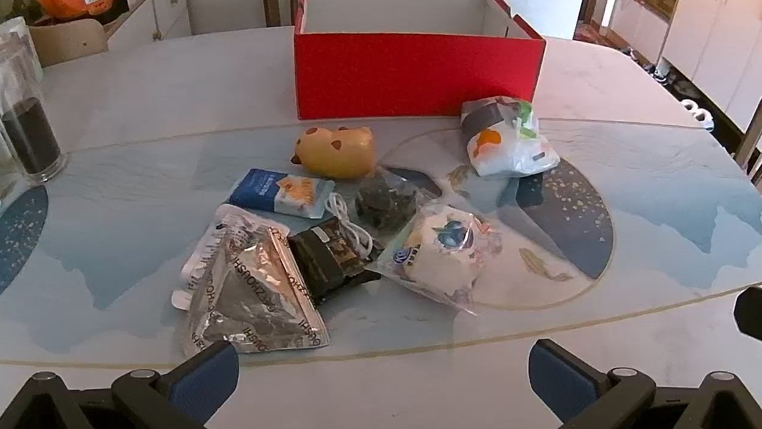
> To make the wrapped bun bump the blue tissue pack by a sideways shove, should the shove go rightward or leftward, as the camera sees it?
leftward
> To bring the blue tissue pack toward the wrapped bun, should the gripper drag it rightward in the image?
yes
